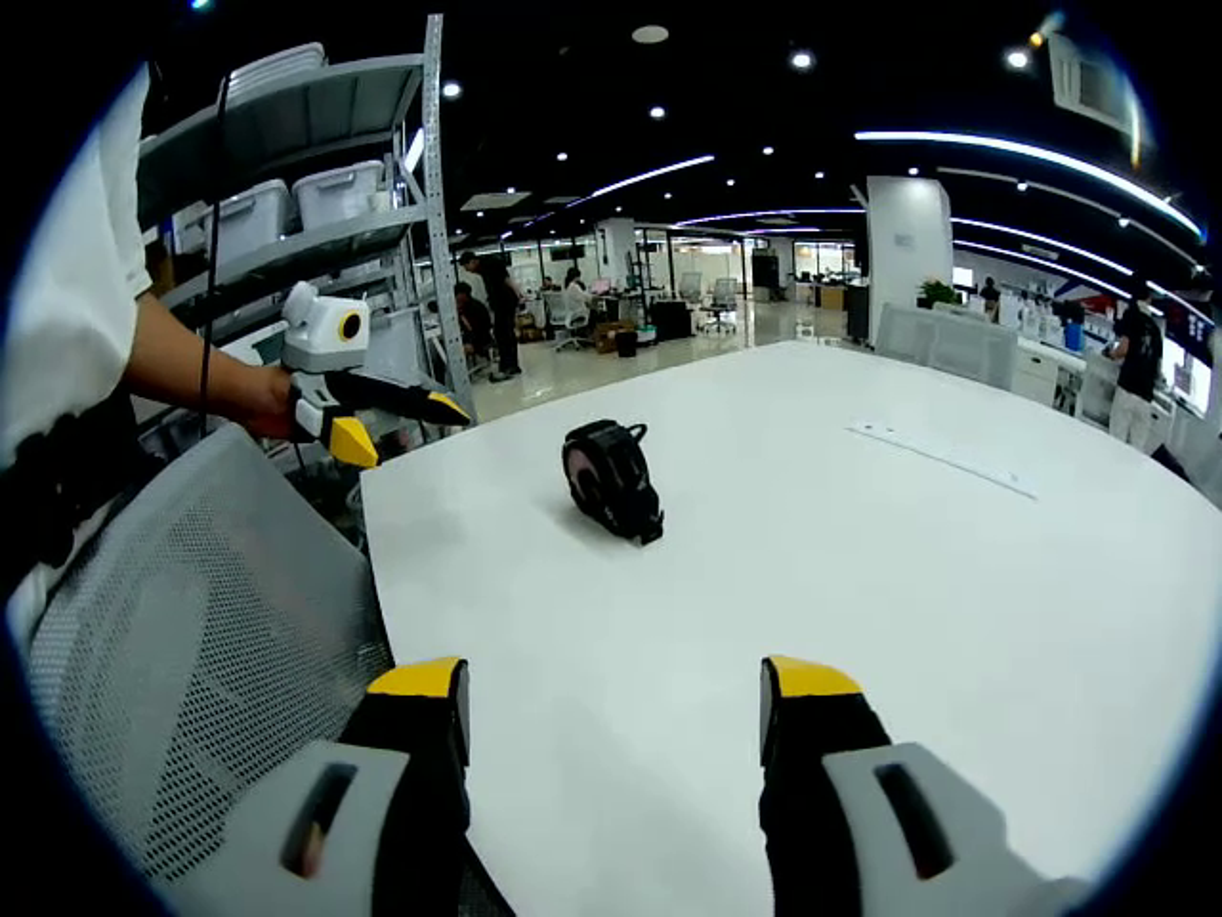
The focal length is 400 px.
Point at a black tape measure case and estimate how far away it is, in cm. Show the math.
Position in the image: (613, 491)
Endpoints: (599, 421), (622, 535)
Apparent span = √((622 − 599)² + (535 − 421)²) = 116 px
True span ≈ 9.6 cm
Distance = focal length × true span ÷ apparent span = 400 × 9.6 ÷ 116 = 33.1 cm
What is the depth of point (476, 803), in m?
0.139
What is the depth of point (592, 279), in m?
5.377
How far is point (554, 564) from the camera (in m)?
0.313
